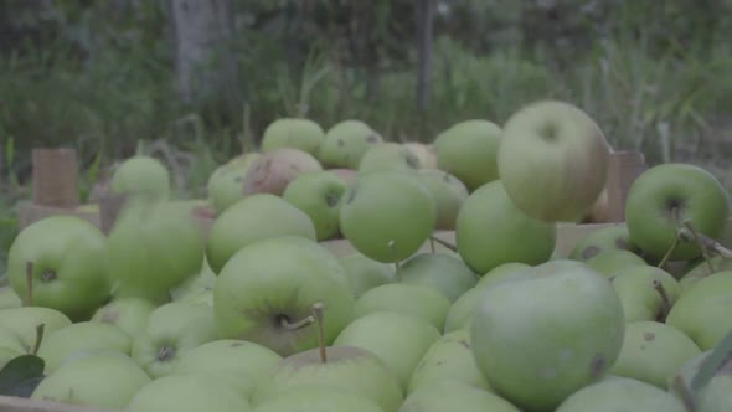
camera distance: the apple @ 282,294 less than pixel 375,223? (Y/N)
Y

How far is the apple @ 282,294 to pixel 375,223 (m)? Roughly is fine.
0.15 m

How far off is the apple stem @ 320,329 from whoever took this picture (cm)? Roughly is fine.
66 cm

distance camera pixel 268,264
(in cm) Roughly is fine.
74 cm

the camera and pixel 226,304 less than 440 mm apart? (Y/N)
N

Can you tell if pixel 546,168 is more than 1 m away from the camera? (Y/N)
N

